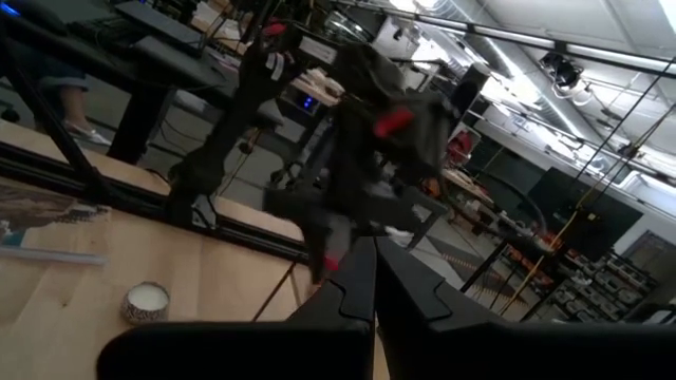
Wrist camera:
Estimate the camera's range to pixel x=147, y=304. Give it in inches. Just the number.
19.4
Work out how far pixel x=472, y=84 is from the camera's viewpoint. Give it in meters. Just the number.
1.777
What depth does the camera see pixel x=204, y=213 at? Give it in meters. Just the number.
0.770
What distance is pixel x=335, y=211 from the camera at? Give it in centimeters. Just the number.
38.8
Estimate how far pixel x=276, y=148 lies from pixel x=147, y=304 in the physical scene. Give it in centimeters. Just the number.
293.7
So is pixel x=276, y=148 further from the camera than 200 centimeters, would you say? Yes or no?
Yes
